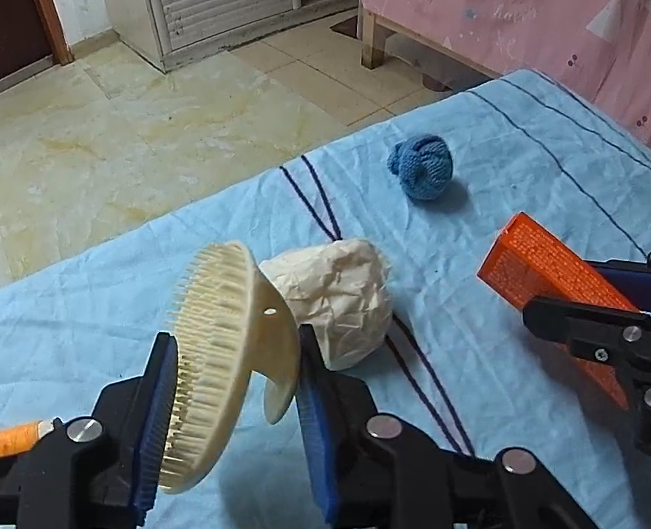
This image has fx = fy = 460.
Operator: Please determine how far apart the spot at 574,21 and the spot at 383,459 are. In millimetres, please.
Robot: 1398 mm or so.
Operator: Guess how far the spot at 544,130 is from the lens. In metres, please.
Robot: 0.288 m, roughly.
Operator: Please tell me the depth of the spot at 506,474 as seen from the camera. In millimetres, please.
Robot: Its depth is about 70 mm.
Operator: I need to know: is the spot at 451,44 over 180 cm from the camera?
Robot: No.
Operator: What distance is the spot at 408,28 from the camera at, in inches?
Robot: I'd estimate 57.9 in.
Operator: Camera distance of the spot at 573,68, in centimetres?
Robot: The spot at 573,68 sits about 111.0 cm away.
